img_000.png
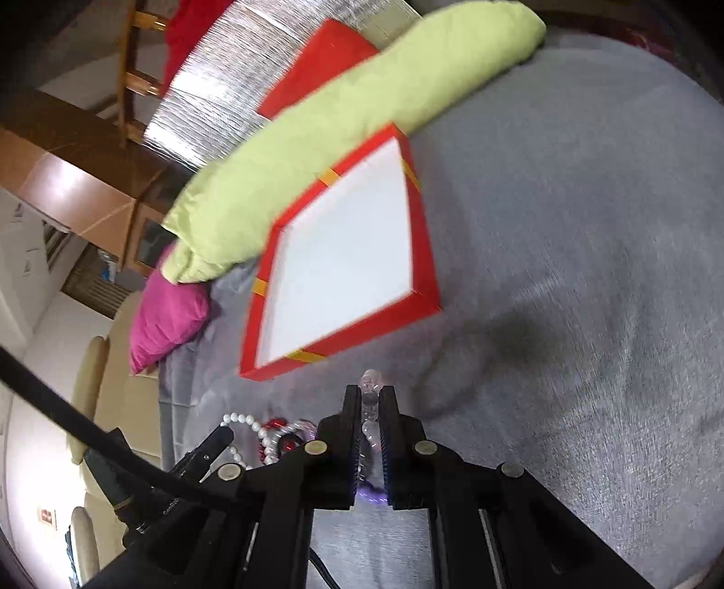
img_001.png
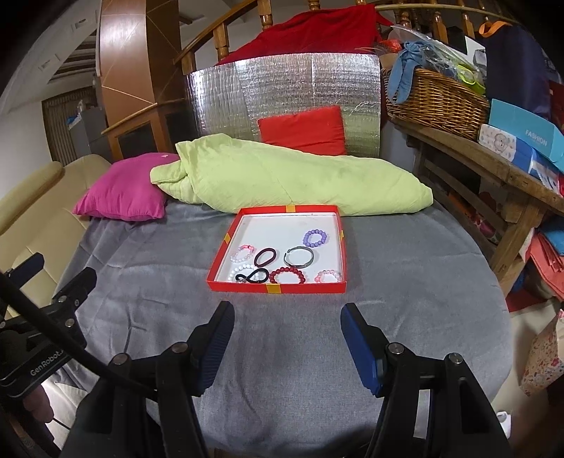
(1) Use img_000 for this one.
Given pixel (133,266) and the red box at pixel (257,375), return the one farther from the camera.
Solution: pixel (133,266)
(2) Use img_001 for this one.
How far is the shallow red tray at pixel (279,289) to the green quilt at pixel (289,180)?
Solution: 30.2 cm
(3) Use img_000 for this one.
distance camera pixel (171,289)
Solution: 59.6 cm
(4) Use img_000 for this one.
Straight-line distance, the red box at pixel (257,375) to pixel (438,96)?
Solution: 39.8 cm
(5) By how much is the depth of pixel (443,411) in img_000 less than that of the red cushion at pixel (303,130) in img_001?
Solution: 76.6 cm
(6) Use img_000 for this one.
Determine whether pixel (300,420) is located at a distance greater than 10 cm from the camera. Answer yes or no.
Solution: yes
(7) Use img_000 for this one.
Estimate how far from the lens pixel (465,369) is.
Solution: 14.6 cm
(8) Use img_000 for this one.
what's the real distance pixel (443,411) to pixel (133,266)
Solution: 136.2 cm
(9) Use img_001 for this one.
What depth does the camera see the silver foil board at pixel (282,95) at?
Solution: 86.6 cm
